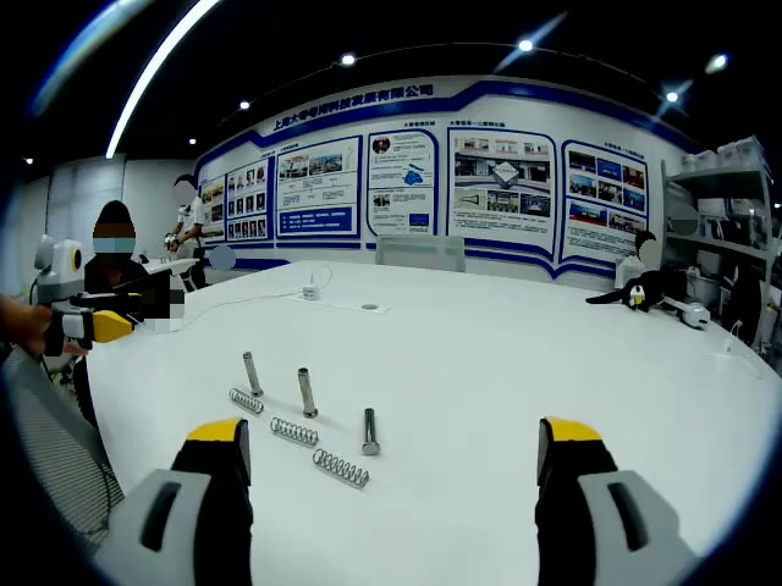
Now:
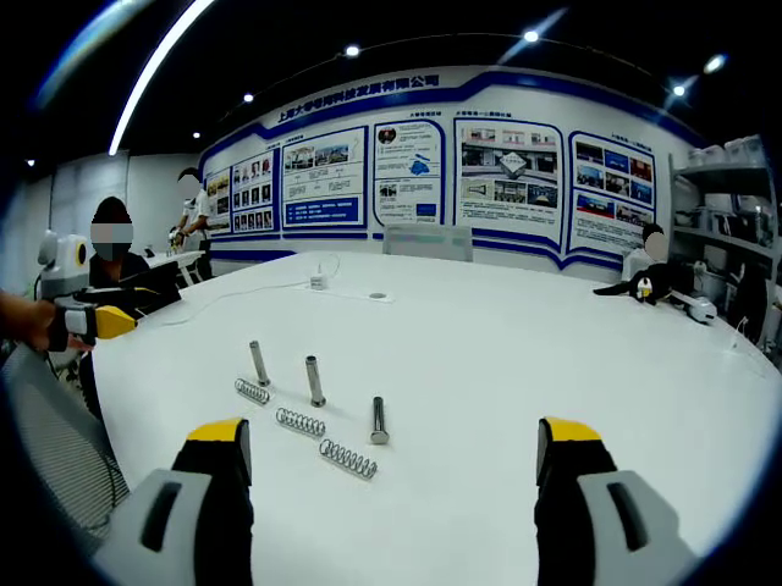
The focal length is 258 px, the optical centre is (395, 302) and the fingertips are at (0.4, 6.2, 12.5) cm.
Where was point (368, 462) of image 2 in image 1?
[360, 471]
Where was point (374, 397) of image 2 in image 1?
[365, 408]
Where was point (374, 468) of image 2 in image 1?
[366, 477]
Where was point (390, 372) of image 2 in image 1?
[381, 383]
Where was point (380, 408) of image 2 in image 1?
[372, 420]
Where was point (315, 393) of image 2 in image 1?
[308, 405]
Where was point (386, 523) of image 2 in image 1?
[380, 529]
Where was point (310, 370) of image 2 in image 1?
[303, 382]
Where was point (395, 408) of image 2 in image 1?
[386, 418]
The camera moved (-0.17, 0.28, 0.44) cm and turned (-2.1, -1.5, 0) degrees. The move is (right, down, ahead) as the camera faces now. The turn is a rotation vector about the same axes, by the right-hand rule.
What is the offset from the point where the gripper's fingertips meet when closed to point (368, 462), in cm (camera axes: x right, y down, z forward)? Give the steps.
Match in image 1: (360, 471)
Lens distortion: too large to triangulate
Depth ≈ 18.0 cm
Right of the camera ≈ -2.2 cm
Down from the camera ≈ 13.0 cm
Offset = (right, down, depth) - fingertips = (-2.2, 13.0, 18.0) - (0.4, 6.2, 12.5) = (-2.6, 6.8, 5.5) cm
Would closing now pinch that exact spot? no
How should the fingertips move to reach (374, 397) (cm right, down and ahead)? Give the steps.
Match in image 1: (365, 408)
Lens distortion: small
With the camera's turn undone = (365, 408) rotated by (2.1, 1.5, 0) degrees = (372, 397)
Disparity in x = 372 - 374 = -2 px, too small to triangulate
Depth ≈ 25.9 cm
Right of the camera ≈ -2.2 cm
Down from the camera ≈ 10.1 cm
Offset = (right, down, depth) - fingertips = (-2.2, 10.1, 25.9) - (0.4, 6.2, 12.5) = (-2.6, 3.9, 13.4) cm
Would closing now pinch that exact spot? no
